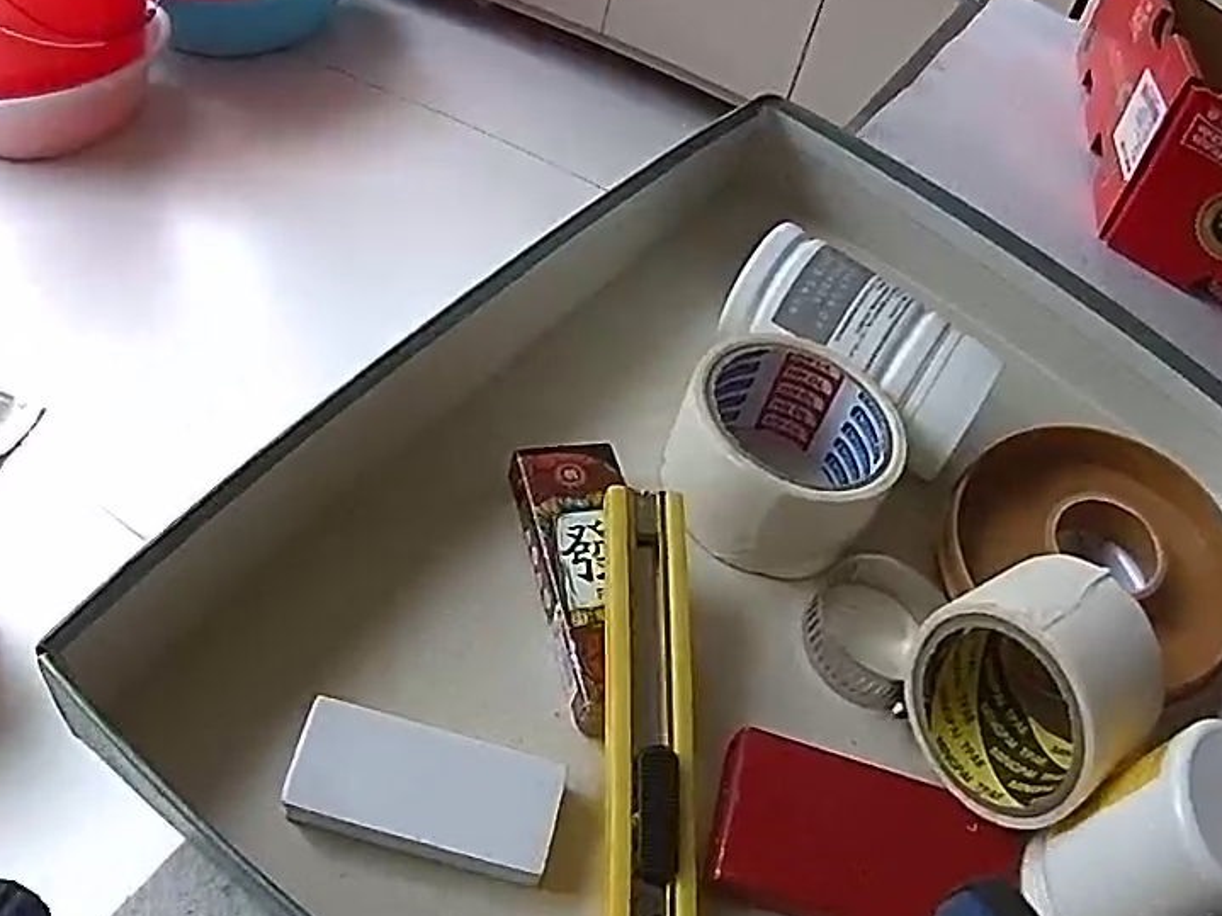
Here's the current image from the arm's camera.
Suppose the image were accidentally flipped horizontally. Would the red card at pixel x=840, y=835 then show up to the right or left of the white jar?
right
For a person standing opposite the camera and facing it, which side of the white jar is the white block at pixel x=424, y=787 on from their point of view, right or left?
right
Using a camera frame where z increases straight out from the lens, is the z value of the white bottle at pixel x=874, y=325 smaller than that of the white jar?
no
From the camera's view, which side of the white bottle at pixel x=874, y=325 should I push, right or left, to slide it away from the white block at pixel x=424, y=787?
left
